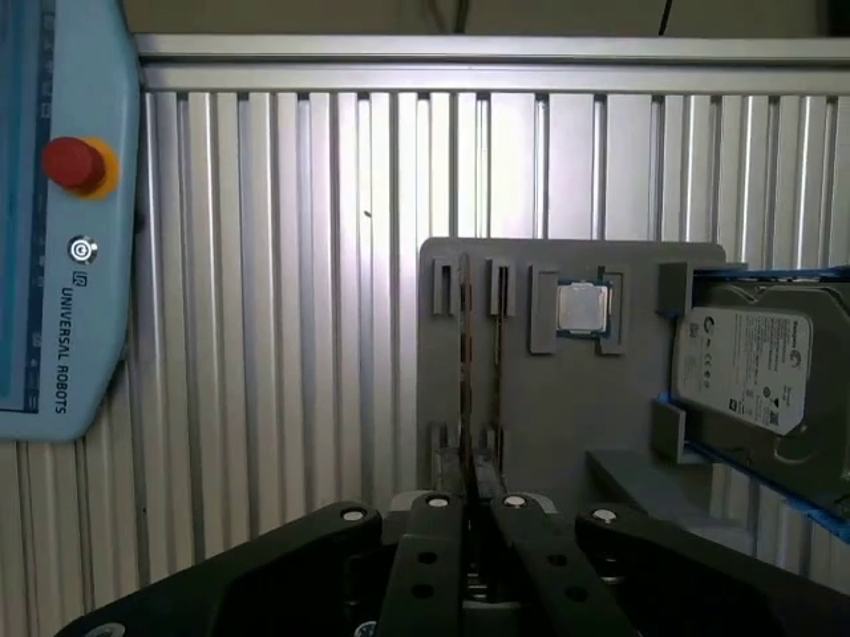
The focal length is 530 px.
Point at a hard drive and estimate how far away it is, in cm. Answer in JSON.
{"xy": [763, 341], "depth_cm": 26.2}
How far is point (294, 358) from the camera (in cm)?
35.8
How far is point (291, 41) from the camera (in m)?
0.34
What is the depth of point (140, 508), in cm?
36.7
